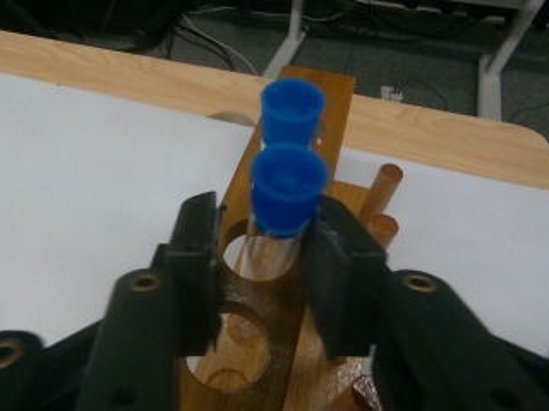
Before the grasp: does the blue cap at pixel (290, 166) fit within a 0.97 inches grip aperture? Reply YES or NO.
YES
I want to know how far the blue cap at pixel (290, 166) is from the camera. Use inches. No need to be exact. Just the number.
3
